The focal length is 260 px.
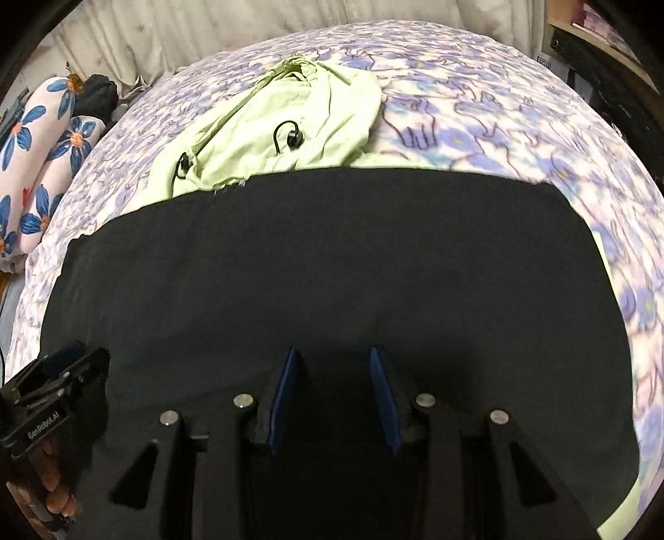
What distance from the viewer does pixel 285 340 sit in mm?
126

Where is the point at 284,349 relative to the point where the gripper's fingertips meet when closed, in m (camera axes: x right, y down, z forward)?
(-0.025, -0.004, -0.005)

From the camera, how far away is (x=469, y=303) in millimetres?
117

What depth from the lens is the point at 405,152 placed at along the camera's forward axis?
19.3 centimetres

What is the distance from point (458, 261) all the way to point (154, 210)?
0.237m

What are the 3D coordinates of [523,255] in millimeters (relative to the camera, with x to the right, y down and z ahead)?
(113, -18, 119)

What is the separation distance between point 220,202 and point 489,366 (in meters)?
0.201

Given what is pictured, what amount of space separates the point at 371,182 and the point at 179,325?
0.493 ft

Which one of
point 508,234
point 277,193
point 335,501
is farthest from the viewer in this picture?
point 277,193

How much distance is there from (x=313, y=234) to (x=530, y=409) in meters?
0.157

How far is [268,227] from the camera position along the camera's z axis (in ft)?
0.495

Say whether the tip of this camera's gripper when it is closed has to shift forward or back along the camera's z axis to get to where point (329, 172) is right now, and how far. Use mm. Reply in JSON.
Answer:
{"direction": "forward", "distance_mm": 33}

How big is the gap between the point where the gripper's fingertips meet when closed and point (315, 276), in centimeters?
4.4

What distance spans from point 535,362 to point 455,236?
8.4 centimetres

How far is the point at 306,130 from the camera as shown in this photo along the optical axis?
0.670 feet

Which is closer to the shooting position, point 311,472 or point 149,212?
point 311,472

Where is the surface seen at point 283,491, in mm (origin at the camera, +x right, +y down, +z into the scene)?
(-24, 100, 93)

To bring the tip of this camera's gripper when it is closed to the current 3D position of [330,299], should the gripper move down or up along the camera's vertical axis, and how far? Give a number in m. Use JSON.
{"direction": "up", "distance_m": 0.030}

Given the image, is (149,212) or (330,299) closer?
(330,299)

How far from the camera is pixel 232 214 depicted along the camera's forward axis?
0.160m

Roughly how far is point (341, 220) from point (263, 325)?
73mm

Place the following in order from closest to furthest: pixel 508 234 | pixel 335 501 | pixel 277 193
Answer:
1. pixel 335 501
2. pixel 508 234
3. pixel 277 193

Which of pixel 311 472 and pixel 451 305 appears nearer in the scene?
pixel 311 472

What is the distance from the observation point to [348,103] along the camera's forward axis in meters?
0.204

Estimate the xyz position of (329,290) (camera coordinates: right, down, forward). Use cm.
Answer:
(-0.2, 0.2, 13.2)

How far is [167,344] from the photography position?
0.432 feet

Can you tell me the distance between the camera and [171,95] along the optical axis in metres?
0.439
